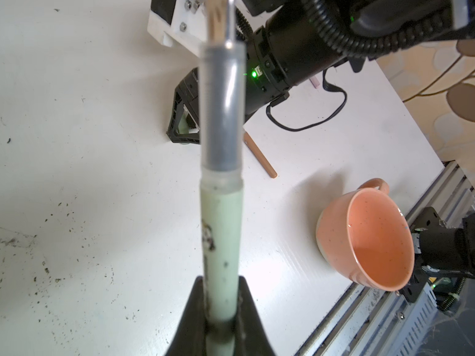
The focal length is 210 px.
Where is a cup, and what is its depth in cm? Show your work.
Position in the image: (363, 237)
Opposite edges: (328, 262), (407, 223)
Size in the image = √((407 − 328)² + (262 − 223)²) = 88 px
True size ≈ 12.4 cm
Depth = focal length × true size ÷ size in the image = 210 × 12.4 ÷ 88 = 29.6 cm
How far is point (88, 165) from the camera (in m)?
0.24
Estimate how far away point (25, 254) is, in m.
0.20
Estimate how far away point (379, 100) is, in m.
0.49
